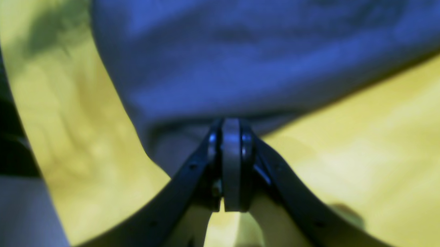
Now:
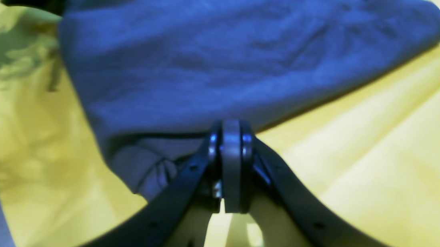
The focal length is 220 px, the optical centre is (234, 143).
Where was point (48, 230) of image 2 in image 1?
[98, 225]
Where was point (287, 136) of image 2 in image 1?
[355, 118]
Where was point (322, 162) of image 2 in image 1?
[405, 149]
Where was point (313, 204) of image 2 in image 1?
on the gripper
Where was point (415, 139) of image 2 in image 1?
out of view
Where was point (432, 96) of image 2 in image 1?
out of view
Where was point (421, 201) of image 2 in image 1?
out of view
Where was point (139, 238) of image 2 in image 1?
on the gripper
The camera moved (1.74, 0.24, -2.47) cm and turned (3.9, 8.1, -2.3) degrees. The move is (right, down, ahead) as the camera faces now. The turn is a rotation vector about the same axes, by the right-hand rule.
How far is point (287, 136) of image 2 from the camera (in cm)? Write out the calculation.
In image 1: (355, 118)
Lens distortion: small
Corrected for the turn = (355, 118) rotated by (-3.9, -8.1, 2.3) degrees = (317, 138)
Disparity in x = 317 - 287 = 30 px
Pixels from centre = 317 - 234 = 83 px
Depth = (focal length * move right - pixels from centre * move ahead) / disparity = (220 * 1.74 - 83 * (-2.47)) / 30 = (382.8 - (-205.01)) / 30 = 587.81 / 30 = 19.6 cm
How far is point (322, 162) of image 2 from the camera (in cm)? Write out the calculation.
In image 1: (405, 149)
Lens distortion: small
Corrected for the turn = (405, 149) rotated by (-3.9, -8.1, 2.3) degrees = (360, 169)
Disparity in x = 360 - 322 = 38 px
Pixels from centre = 360 - 234 = 126 px
Depth = (focal length * move right - pixels from centre * move ahead) / disparity = (220 * 1.74 - 126 * (-2.47)) / 38 = (382.8 - (-311.22)) / 38 = 694.02 / 38 = 18.3 cm
